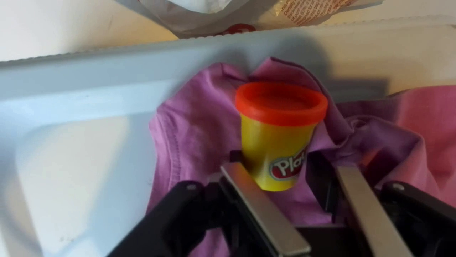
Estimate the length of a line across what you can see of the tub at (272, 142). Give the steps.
True span ≈ 6.4 cm
Edges: (281, 82), (281, 191)
Apparent span = 191 − 82 = 109 px
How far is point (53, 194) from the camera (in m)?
0.192
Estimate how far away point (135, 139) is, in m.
0.188
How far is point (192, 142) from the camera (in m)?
0.171
